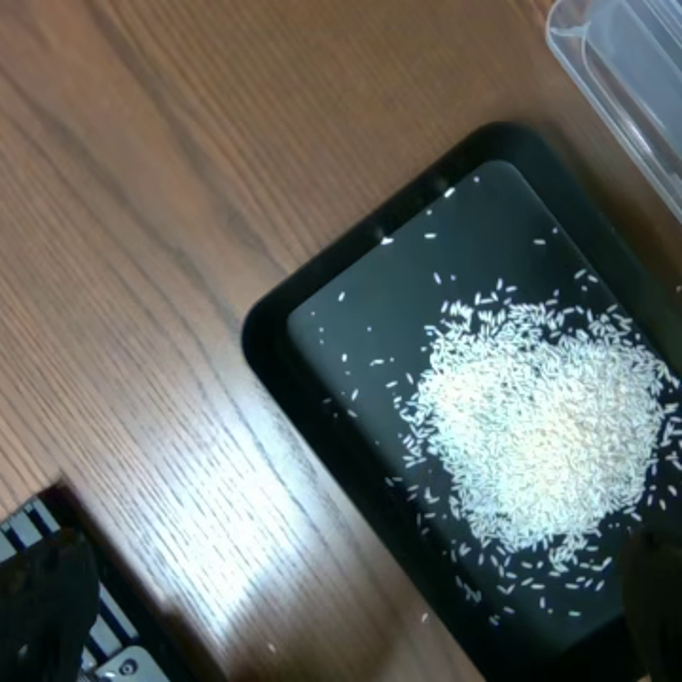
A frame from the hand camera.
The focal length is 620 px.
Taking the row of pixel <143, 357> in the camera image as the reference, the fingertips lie below it.
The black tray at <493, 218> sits 27.9 cm from the gripper's fingertips.
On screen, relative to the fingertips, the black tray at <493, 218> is higher.
